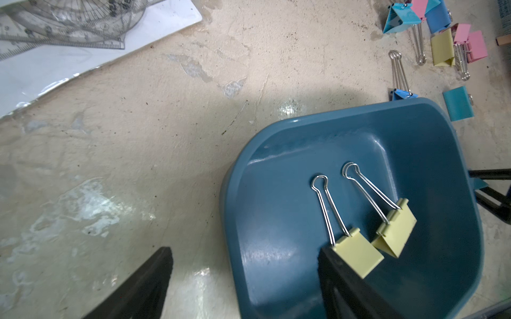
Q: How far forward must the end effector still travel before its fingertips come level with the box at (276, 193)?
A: 6.7 centimeters
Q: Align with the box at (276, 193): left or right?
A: right
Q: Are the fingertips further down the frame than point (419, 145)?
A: yes
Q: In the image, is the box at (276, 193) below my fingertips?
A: no
